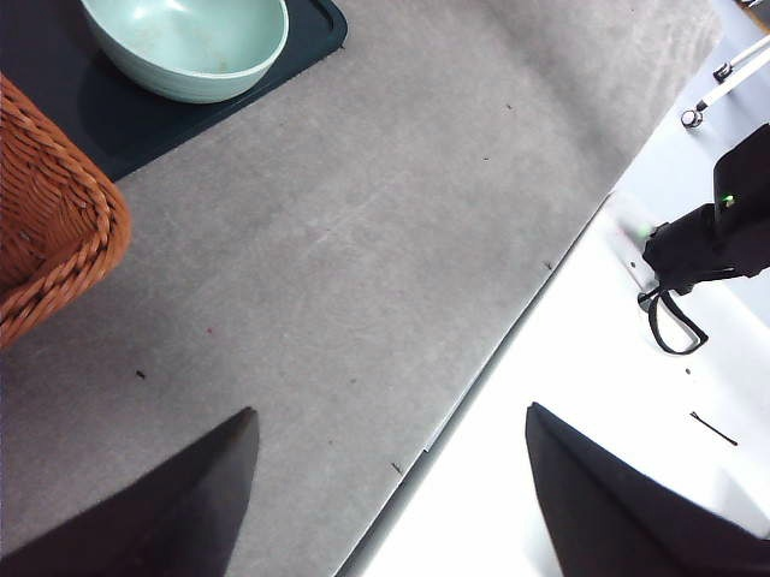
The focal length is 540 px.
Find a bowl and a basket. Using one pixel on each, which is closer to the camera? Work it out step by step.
Bowl: pixel (187, 42), depth ≈ 37.9 cm
Basket: pixel (48, 228), depth ≈ 27.8 cm
Compare the depths: 27.8 < 37.9
Closer: basket
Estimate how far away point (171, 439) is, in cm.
29.1
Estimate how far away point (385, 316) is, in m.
0.373
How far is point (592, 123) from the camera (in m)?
0.562
